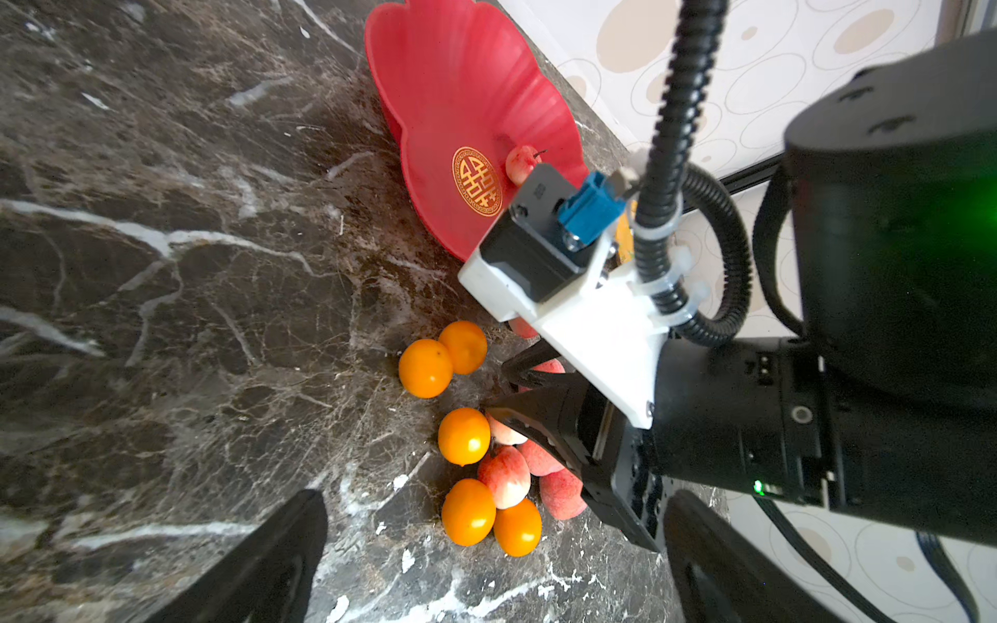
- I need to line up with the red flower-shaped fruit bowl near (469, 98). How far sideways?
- left: 2.2 centimetres
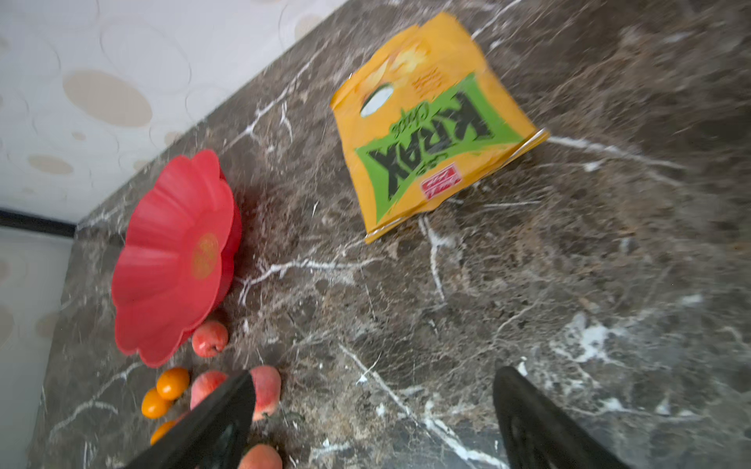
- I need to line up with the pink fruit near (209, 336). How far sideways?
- left: 18.5 centimetres
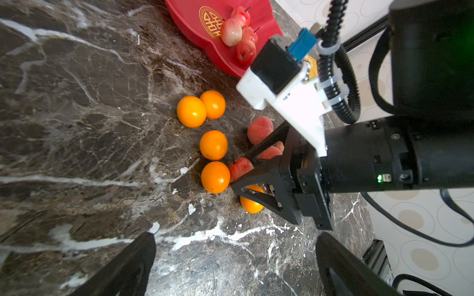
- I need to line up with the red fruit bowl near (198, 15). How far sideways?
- left: 5.5 centimetres
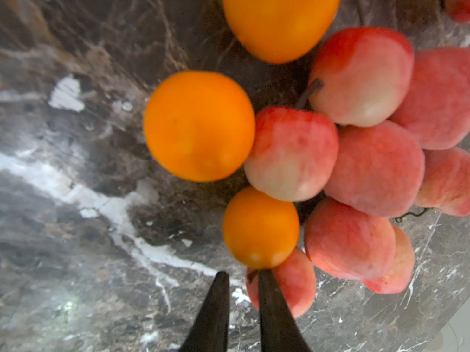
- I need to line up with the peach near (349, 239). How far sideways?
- right: 4.8 centimetres
